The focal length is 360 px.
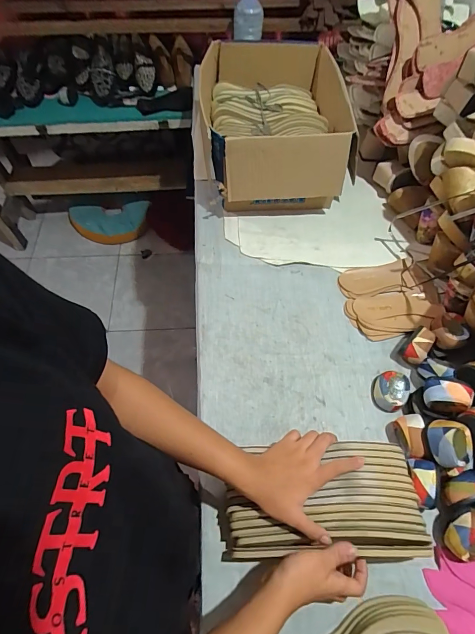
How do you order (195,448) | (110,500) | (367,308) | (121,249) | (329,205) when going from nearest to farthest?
1. (110,500)
2. (195,448)
3. (367,308)
4. (329,205)
5. (121,249)

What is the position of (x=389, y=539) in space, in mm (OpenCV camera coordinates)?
(176, 258, 417)

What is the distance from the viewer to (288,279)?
70.0 cm

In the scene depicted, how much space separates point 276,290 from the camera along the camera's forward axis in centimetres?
68.7

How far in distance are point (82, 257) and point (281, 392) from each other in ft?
4.419

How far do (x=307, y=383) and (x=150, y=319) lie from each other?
1.029 meters

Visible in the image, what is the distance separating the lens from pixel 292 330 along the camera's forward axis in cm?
64.7

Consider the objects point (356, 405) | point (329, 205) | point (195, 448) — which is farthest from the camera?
point (329, 205)

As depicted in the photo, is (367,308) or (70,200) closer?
(367,308)

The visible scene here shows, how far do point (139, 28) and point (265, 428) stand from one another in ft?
3.699

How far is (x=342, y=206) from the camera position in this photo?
2.624 feet

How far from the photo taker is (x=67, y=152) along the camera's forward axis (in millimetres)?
1662

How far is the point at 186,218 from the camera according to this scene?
1619mm

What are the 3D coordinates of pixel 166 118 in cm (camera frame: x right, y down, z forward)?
(-23.3, -64.7, 117.4)

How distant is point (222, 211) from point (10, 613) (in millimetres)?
717

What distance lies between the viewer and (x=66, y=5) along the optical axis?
40.81 inches

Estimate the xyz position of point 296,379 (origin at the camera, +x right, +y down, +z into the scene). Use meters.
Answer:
(0.099, 0.105, 0.598)

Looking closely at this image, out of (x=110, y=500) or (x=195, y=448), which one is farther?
(x=195, y=448)

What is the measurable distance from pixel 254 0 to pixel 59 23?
58.4 centimetres

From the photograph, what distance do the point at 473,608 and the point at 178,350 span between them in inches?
46.23

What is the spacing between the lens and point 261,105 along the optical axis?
0.827 meters

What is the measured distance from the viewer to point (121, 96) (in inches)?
45.82

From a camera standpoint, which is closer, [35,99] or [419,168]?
[419,168]
